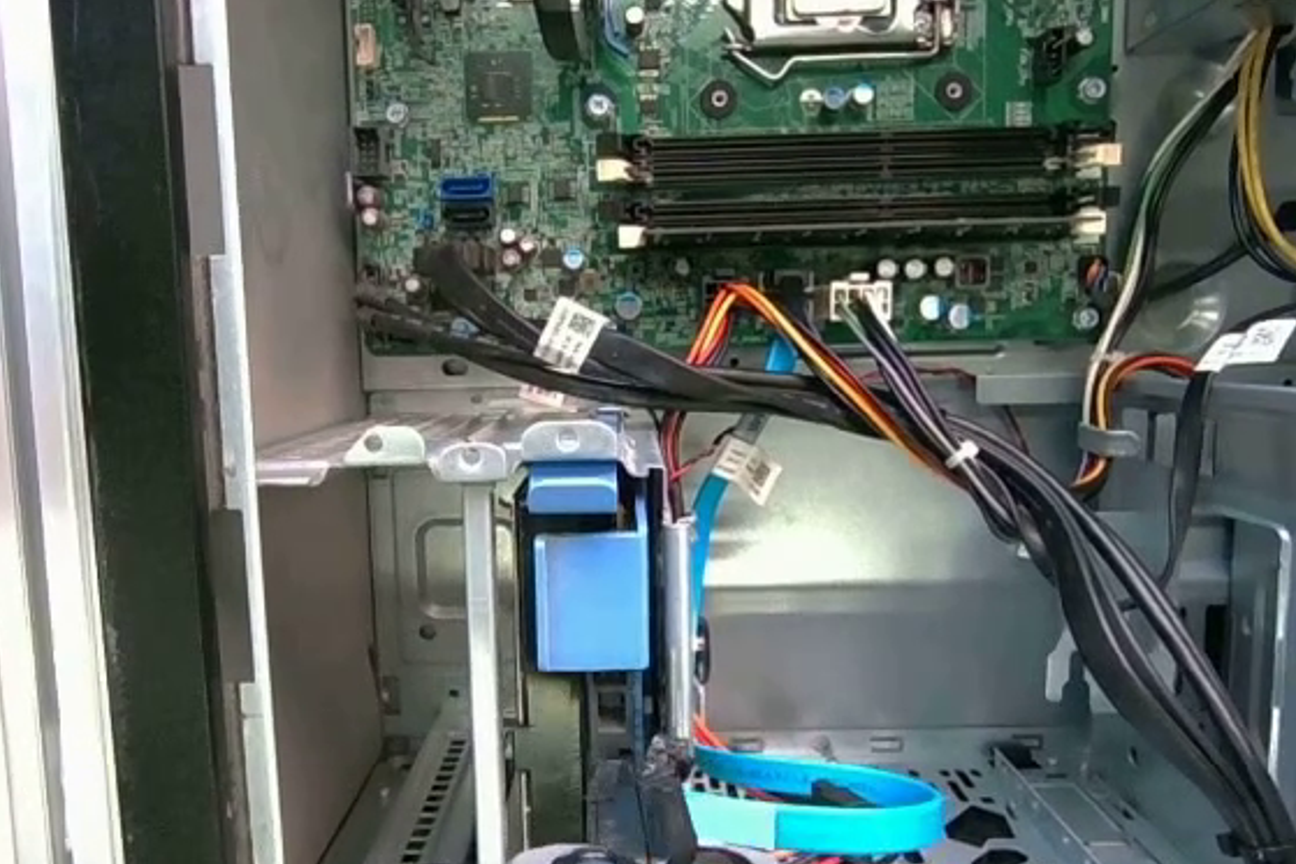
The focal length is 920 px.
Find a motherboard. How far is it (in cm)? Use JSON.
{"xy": [643, 89], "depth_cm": 29.5}
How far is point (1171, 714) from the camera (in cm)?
20.3
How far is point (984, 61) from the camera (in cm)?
29.0
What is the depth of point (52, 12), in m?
0.147
